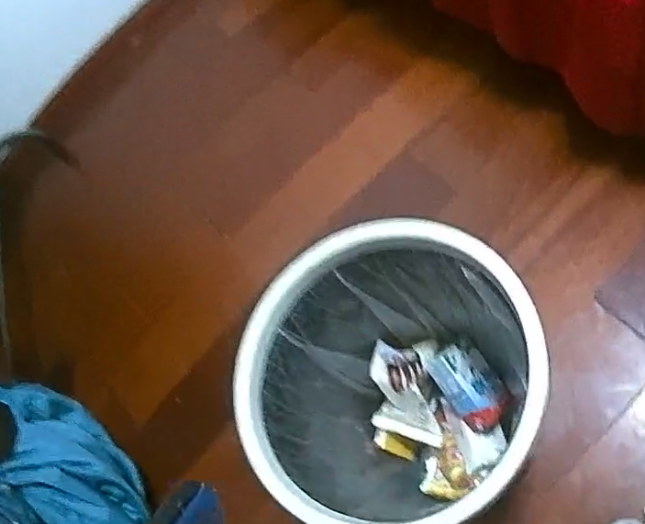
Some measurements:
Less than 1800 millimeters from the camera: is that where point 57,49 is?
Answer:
yes
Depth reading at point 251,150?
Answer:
around 1015 millimeters
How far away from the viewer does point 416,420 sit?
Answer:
around 571 millimeters
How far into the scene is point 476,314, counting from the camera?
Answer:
around 508 millimeters
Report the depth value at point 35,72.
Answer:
around 1387 millimeters
